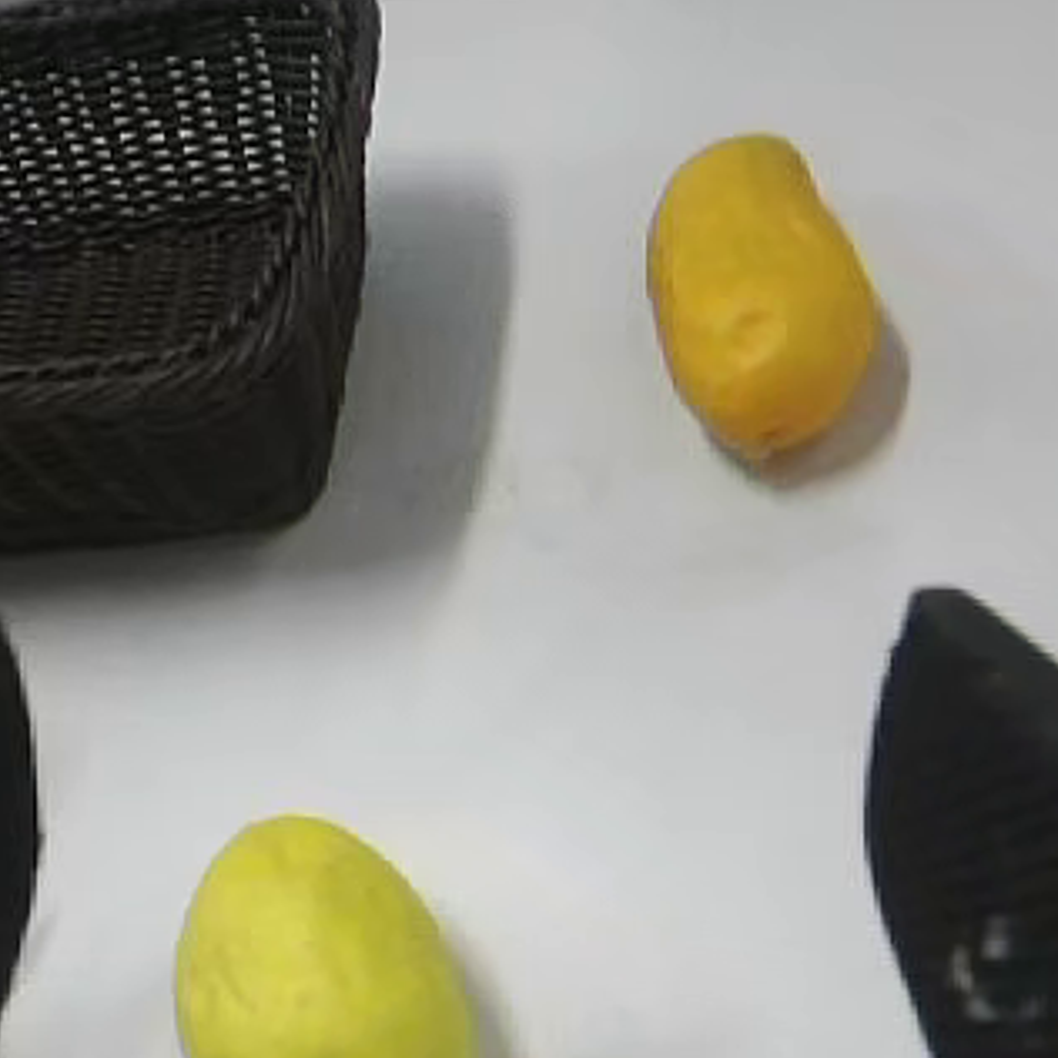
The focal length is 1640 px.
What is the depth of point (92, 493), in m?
0.47
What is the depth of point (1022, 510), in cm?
43.4
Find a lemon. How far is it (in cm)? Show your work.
Pixel: (768, 309)
Edges: (661, 342), (853, 247)
Span in pixels = √((853 − 661)² + (342 − 247)²) = 214 px
True span ≈ 5.9 cm
Depth = focal length × true span ÷ span in pixels = 1640 × 5.9 ÷ 214 = 45.2 cm
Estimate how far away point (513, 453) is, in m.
0.49
